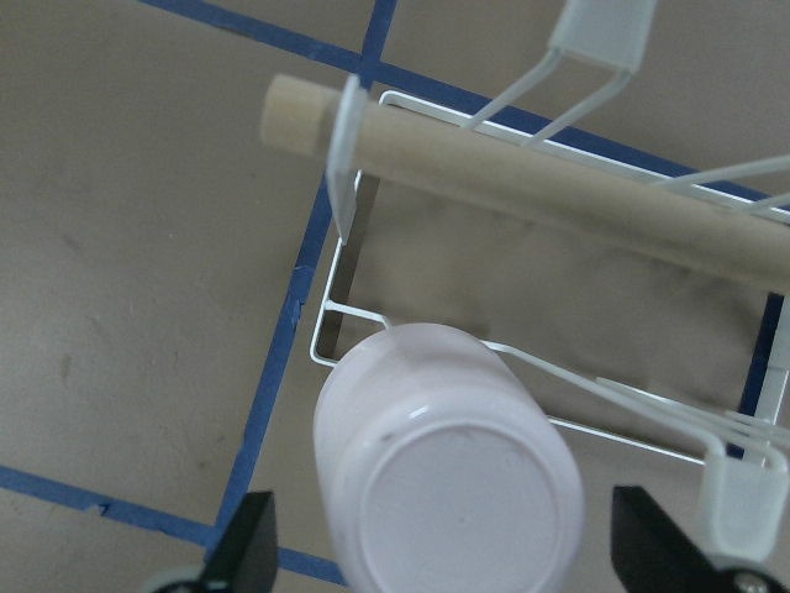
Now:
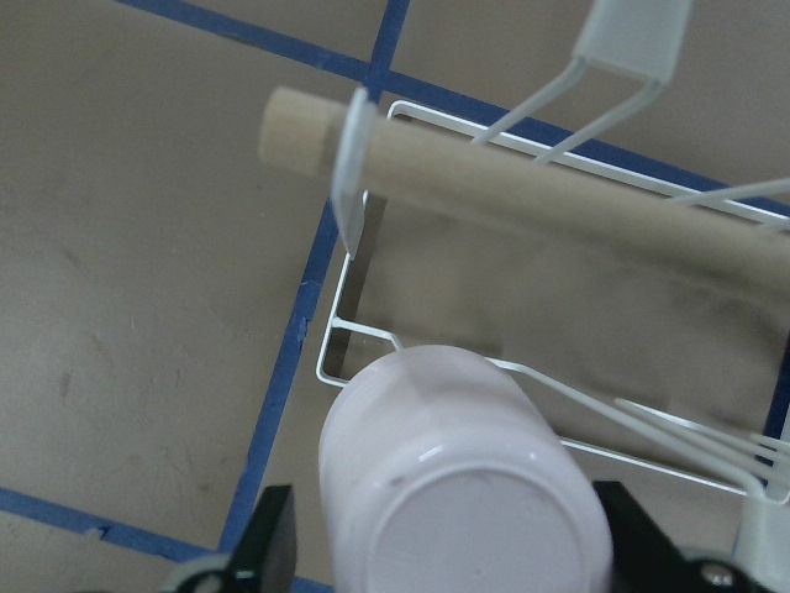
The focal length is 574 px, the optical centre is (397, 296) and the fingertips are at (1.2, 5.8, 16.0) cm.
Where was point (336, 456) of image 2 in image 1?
[330, 421]
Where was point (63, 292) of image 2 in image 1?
[63, 276]
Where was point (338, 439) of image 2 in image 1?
[332, 407]
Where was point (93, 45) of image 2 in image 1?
[90, 35]
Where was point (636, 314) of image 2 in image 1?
[617, 297]
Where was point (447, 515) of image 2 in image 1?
[433, 469]
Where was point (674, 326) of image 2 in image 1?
[654, 309]
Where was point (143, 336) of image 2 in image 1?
[142, 319]
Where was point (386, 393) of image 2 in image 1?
[377, 363]
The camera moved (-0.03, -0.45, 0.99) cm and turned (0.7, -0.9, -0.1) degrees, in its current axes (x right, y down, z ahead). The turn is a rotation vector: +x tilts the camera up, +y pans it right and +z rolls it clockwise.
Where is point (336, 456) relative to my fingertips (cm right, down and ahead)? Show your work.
Match in image 1: (330, 421)
Lens distortion: small
Without the rotation = (330, 421) rotated by (-0.7, 0.9, 0.1) degrees = (339, 428)
Disparity in y = 428 − 456 = -28 px
Pixels from centre = 428 − 296 = 132 px
Depth = (focal length × move down − pixels from centre × move ahead) / disparity = (574 × (-0.45) − 132 × 0.99) / (-28) = (-258.3 − 130.68) / (-28) = -388.98 / (-28) = 13.9 cm
Right of the camera = (x − centre x) × depth / focal length = (336 − 397) × 13.9 / 574 = -1.5 cm
Down from the camera = (y − centre y) × depth / focal length = (456 − 296) × 13.9 / 574 = 3.9 cm
Offset = (right, down, depth) − fingertips = (-1.5, 3.9, 13.9) − (1.2, 5.8, 16.0) = (-2.7, -1.9, -2.1) cm
Would the fingertips close on that exact spot? no
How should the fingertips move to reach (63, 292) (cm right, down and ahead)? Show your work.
Match in image 1: (63, 276)
Lens distortion: small
Without the rotation = (63, 276) rotated by (-0.7, 0.9, 0.1) degrees = (75, 283)
Disparity in x = 75 − 63 = 12 px
Pixels from centre = 75 − 397 = -322 px
Depth = (focal length × move right − pixels from centre × move ahead) / disparity = (574 × (-0.03) − (-322) × 0.99) / 12 = (-17.22 − (-318.78)) / 12 = 301.56 / 12 = 25.1 cm
Right of the camera = (x − centre x) × depth / focal length = (63 − 397) × 25.1 / 574 = -14.6 cm
Down from the camera = (y − centre y) × depth / focal length = (292 − 296) × 25.1 / 574 = -0.2 cm
Offset = (right, down, depth) − fingertips = (-14.6, -0.2, 25.1) − (1.2, 5.8, 16.0) = (-15.8, -6.0, 9.1) cm
Would the fingertips close on that exact spot? no
